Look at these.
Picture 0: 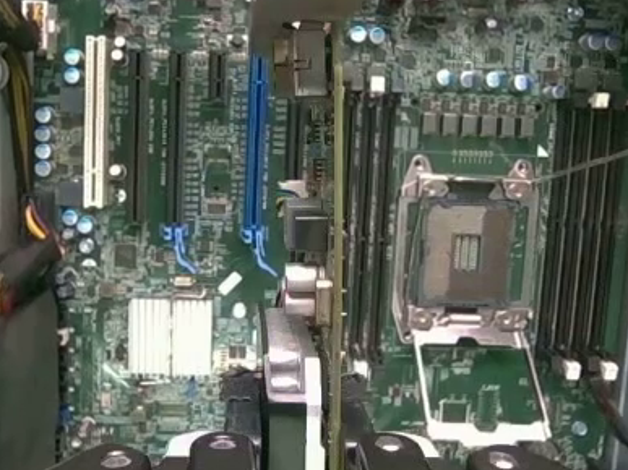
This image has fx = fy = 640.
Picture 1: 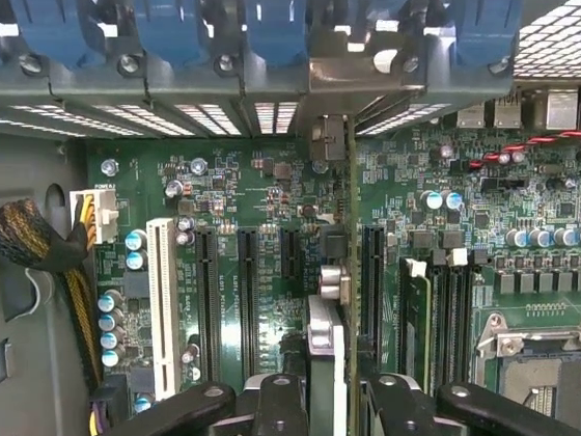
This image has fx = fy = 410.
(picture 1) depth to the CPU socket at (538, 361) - 21 cm
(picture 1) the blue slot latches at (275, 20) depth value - 7 cm
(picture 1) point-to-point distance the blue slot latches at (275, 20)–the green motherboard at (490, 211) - 17 cm
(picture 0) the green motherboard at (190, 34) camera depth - 32 cm
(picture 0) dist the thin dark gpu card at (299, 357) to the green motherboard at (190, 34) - 23 cm
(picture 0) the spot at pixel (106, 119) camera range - 31 cm
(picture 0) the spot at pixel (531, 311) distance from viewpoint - 36 cm
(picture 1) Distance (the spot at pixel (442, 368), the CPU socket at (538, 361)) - 5 cm
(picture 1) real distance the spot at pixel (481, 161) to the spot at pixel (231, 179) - 12 cm
